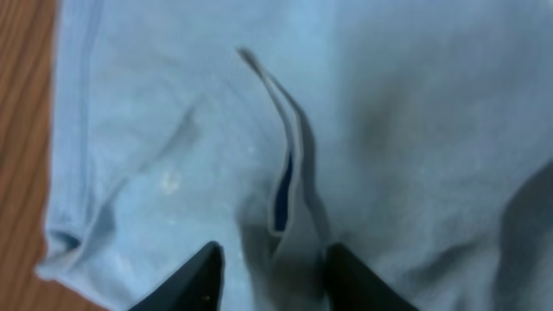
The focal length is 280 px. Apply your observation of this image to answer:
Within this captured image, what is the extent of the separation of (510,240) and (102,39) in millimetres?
180

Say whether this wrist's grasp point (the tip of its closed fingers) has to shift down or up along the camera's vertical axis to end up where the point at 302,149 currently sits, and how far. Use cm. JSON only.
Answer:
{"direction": "up", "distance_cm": 3.7}

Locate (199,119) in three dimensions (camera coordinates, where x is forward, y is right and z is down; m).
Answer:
(0.111, -0.030, -0.014)

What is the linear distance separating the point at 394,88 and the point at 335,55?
0.024 meters

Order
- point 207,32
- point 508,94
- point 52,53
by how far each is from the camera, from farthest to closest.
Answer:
point 52,53 > point 207,32 > point 508,94

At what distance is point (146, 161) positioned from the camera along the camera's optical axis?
0.118 m

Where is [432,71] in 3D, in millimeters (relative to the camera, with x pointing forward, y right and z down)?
(95, 54, -28)

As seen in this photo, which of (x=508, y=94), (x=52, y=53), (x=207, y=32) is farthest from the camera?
(x=52, y=53)

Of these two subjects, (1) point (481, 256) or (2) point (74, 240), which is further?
(2) point (74, 240)

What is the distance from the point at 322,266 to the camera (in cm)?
10.5

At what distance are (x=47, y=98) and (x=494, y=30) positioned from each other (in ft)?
0.631

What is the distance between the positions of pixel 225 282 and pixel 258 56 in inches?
3.60

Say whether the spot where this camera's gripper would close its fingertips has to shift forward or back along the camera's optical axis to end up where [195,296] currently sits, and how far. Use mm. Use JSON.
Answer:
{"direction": "back", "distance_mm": 21}

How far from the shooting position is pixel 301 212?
104 millimetres

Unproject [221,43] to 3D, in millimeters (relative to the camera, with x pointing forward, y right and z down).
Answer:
(112, -21, -44)

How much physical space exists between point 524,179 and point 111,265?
174mm

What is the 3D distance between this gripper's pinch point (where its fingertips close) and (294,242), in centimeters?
1.3

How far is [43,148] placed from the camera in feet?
0.479

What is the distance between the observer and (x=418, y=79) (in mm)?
97

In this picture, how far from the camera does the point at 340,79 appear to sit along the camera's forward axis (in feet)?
0.318

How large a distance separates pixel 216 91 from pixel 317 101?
0.039 meters

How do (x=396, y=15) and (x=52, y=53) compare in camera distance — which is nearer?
(x=396, y=15)

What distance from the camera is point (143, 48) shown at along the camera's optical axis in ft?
0.392

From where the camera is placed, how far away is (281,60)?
102 mm

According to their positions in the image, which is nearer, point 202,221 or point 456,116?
point 456,116

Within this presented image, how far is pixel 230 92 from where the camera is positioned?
0.107m

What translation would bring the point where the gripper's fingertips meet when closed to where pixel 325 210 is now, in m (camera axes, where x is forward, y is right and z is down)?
(0.010, 0.019, -0.014)
